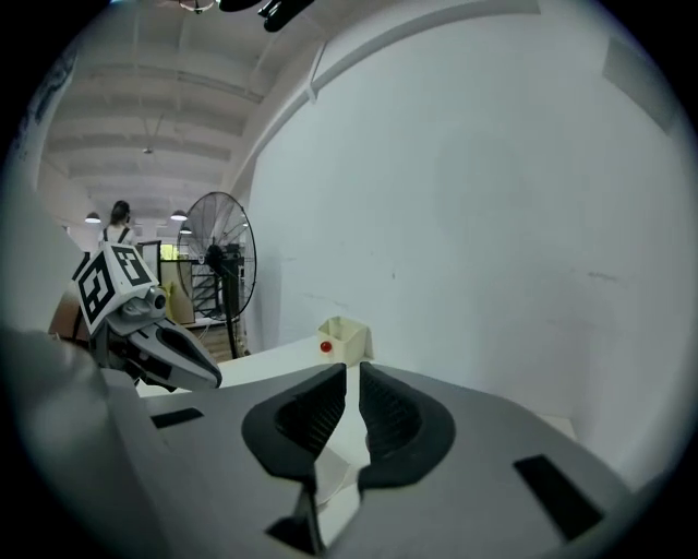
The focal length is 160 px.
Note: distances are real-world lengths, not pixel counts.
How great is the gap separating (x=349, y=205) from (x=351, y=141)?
0.290 m

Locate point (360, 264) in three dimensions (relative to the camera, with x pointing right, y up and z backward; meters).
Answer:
(0.029, 0.049, -0.520)

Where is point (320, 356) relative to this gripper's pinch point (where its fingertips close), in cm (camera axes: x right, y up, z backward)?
(-9.0, -18.4, -37.6)

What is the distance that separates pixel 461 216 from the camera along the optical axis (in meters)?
0.324

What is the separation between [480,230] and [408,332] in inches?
11.87

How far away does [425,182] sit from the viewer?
37.5 centimetres

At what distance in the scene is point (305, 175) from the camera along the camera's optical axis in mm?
750

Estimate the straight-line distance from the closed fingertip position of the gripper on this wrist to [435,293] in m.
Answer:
0.337

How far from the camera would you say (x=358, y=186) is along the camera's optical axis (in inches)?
20.65

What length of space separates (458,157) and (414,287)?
353mm

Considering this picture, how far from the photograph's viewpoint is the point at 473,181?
0.977 ft

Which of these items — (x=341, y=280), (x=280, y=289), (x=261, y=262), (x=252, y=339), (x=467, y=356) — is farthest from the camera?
(x=252, y=339)

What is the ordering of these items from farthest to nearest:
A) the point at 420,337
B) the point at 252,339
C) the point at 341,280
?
the point at 252,339
the point at 341,280
the point at 420,337

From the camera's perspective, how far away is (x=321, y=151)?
2.198 feet

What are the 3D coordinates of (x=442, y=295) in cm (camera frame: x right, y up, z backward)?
(21.4, -3.5, -35.9)

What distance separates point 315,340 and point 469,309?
0.504 metres

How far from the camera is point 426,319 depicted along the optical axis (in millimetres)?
382

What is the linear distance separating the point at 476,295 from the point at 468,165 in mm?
310

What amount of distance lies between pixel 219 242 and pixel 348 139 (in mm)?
1041

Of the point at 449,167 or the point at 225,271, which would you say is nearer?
the point at 449,167

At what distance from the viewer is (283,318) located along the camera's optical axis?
908 millimetres

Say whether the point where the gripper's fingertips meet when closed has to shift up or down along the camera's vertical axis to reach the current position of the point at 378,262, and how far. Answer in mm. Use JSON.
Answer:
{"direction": "up", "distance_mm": 105}

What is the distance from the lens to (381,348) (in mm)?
469

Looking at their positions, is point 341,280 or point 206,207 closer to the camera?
point 341,280

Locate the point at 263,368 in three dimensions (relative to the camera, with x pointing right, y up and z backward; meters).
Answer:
(-0.242, -0.243, -0.393)

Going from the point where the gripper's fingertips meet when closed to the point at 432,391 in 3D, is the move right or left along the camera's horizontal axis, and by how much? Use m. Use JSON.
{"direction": "right", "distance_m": 0.195}

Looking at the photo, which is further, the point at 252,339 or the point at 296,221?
the point at 252,339
